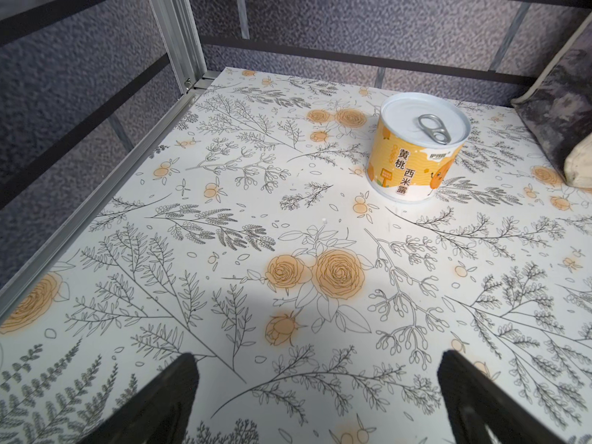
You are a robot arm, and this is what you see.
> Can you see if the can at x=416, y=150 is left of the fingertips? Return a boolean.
false
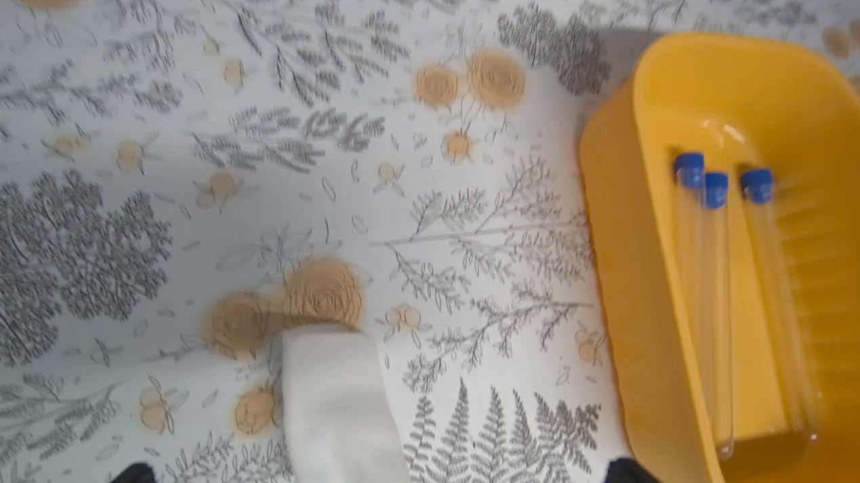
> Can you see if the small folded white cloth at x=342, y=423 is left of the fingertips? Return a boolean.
true
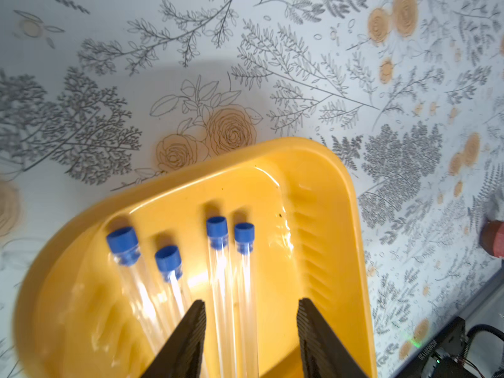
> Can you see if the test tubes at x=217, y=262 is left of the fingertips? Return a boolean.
true
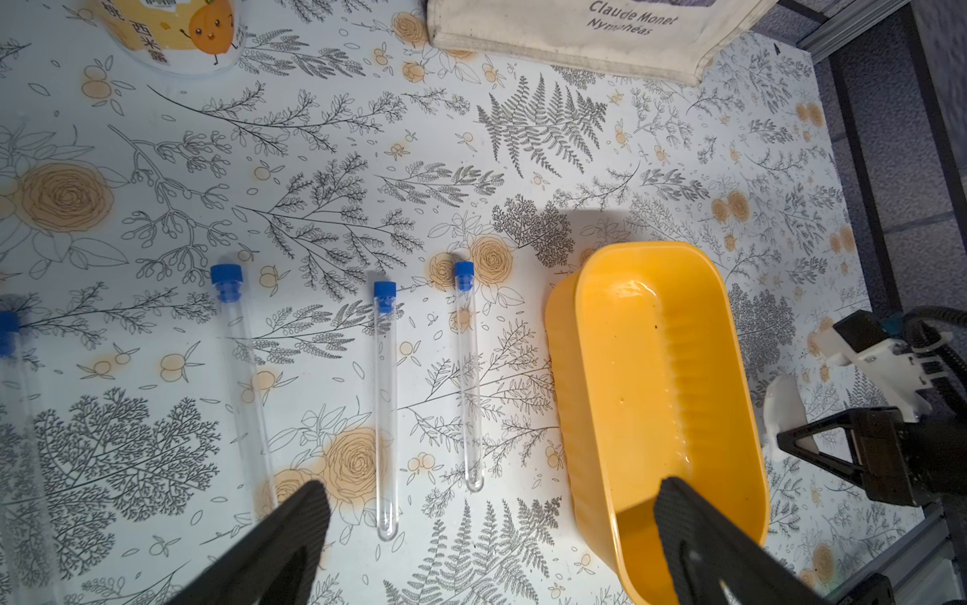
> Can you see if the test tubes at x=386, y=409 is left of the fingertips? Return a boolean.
true
